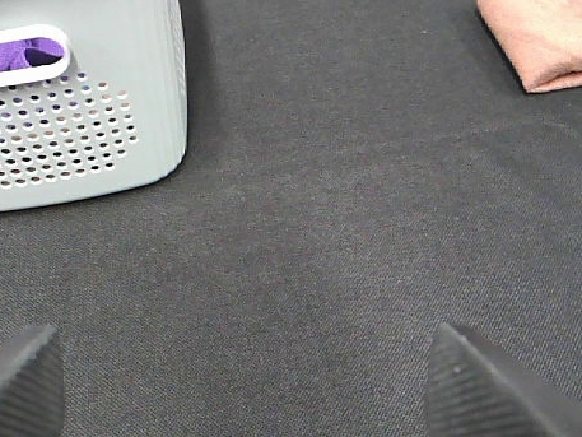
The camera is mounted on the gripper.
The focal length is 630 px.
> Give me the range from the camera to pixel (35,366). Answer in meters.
0.102m
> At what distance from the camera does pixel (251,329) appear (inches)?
15.7in
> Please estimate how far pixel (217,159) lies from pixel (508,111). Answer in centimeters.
24.1cm
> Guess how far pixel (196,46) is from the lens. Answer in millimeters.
575mm
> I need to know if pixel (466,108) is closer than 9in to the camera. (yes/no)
no
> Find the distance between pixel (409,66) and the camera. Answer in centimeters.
56.1cm
